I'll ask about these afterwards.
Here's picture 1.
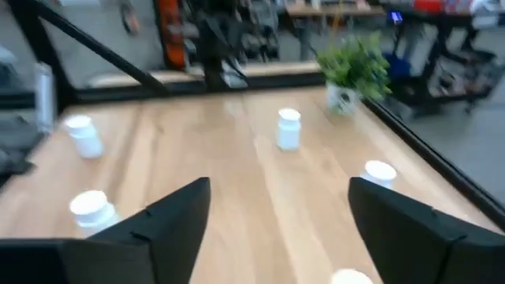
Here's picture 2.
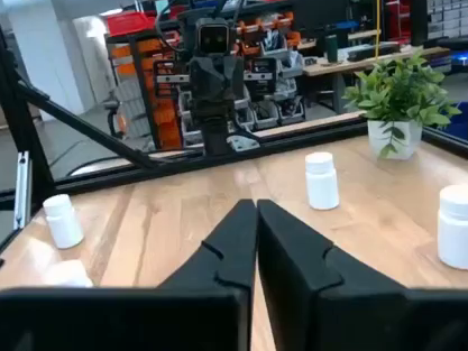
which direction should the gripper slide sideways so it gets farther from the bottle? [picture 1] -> right
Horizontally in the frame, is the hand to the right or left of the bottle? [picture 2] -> left
